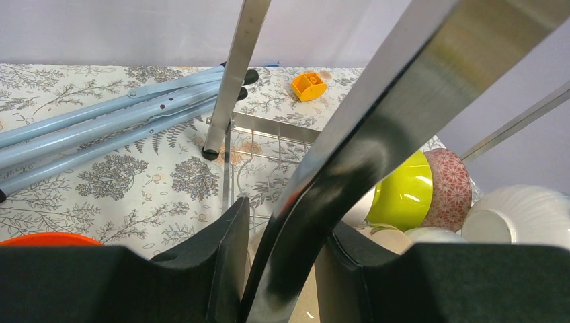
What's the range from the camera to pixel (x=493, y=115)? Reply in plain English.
61.9 cm or so.
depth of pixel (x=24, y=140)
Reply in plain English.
26.7 cm.
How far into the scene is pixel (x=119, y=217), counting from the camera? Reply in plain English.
I'd estimate 30.2 cm.
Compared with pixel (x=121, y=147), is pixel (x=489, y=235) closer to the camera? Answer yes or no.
Yes.
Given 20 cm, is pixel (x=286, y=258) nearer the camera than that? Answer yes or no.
Yes.
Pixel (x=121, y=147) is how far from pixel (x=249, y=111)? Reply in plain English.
Looks like 19.4 cm.
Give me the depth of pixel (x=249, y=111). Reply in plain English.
Its depth is about 46.6 cm.
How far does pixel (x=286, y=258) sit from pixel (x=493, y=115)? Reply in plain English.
Close to 70.5 cm.
